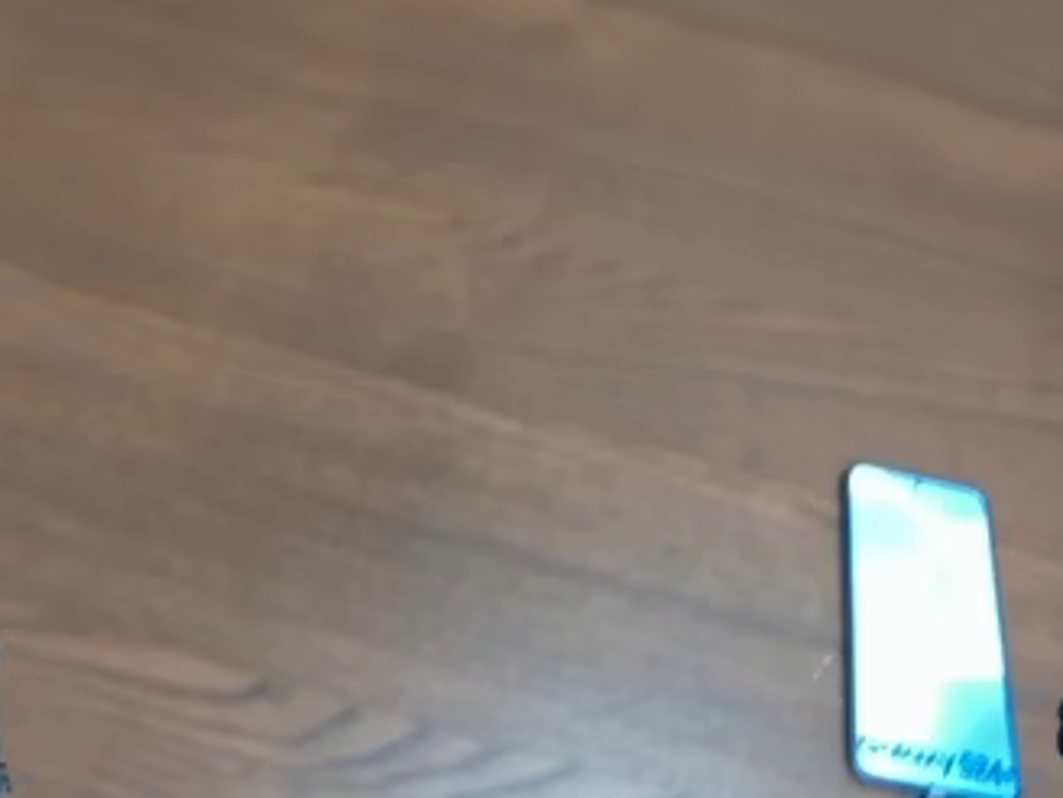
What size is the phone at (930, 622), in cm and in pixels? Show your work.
Actual size ≈ 15.3 cm
Opposite edges: (927, 480), (934, 791)
Apparent size = √((934 - 927)² + (791 - 480)²) = 311 px
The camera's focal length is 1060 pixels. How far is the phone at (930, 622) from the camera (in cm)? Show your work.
Depth = focal length × actual size / apparent size = 1060 × 15.3 / 311 = 52.1 cm
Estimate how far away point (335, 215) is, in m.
0.598
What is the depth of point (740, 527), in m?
0.520
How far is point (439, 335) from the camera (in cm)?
56.0
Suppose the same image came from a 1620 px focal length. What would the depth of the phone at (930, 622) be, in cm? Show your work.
Depth = focal length × actual size / apparent size = 1620 × 15.3 / 311 = 79.7 cm
